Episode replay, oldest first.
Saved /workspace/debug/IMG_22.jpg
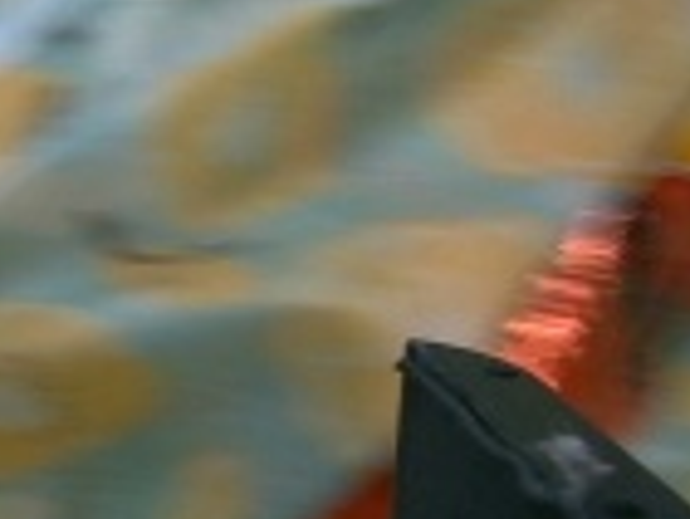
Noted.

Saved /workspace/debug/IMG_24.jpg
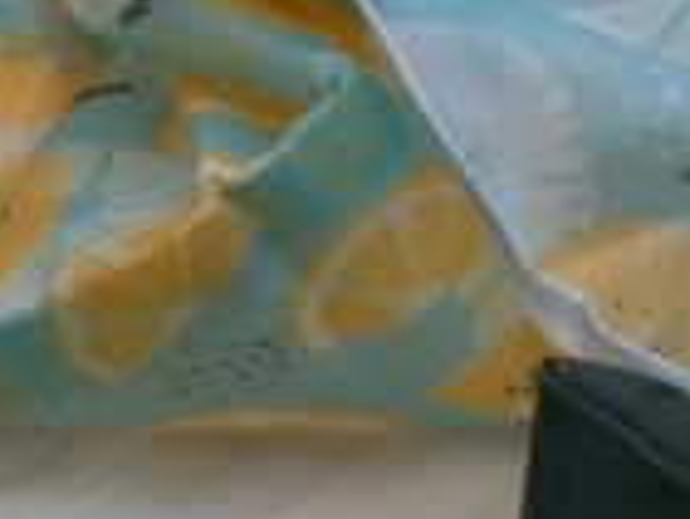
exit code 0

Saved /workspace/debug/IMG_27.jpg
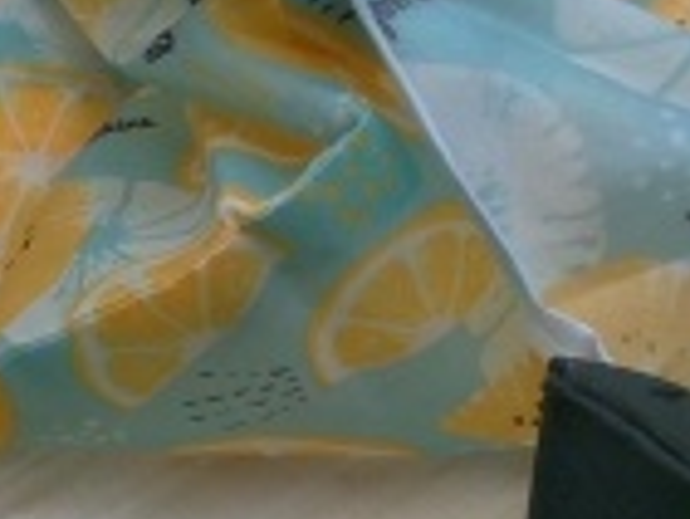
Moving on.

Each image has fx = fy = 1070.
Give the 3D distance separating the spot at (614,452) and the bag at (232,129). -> About 8.5 cm
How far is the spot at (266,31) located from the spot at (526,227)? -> About 4.4 cm
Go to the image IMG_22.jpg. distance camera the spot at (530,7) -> About 24.8 cm
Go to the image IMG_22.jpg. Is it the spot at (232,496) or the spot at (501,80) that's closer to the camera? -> The spot at (232,496)
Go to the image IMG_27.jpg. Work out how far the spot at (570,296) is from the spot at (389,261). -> About 2.5 cm
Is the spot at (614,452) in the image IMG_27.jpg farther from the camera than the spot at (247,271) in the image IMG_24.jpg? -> No
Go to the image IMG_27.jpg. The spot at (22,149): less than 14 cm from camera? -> No
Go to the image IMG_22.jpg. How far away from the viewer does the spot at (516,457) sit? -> About 8.6 cm
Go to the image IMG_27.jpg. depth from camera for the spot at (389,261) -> About 14.8 cm
